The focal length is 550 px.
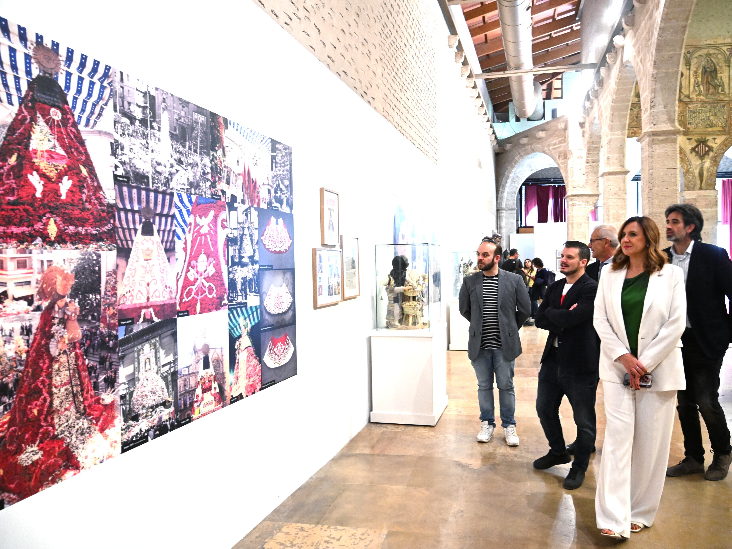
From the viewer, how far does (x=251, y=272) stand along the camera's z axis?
2.98 metres

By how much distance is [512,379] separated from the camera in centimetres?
543

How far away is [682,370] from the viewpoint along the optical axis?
271cm

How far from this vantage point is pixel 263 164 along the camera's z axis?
3138mm

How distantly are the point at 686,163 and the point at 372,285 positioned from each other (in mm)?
9830

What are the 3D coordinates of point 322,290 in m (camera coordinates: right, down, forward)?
(-0.31, 0.11, 3.97)

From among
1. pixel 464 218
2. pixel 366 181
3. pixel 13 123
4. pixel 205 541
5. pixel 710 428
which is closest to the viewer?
pixel 13 123

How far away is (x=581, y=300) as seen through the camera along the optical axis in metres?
3.39

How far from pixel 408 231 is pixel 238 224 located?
3.91 m

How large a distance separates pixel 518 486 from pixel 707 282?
5.88 ft

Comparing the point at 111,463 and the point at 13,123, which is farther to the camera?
the point at 111,463

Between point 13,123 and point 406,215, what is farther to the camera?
point 406,215

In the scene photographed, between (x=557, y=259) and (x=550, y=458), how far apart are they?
11.9m

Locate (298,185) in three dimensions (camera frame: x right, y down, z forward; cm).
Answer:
(-44, -58, 362)

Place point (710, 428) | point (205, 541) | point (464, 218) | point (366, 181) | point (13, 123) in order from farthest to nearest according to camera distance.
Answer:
point (464, 218), point (366, 181), point (710, 428), point (205, 541), point (13, 123)

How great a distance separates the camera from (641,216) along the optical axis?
8.64 feet

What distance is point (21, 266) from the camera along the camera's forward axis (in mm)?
1695

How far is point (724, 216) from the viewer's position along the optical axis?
22.0 metres

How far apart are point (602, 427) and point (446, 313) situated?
476cm

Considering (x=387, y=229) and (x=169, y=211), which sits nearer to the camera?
(x=169, y=211)

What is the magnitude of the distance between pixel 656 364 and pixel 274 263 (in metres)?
2.12

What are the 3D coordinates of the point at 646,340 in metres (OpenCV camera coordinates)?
(1.41, 0.33, 2.74)

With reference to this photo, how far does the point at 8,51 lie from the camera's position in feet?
5.48
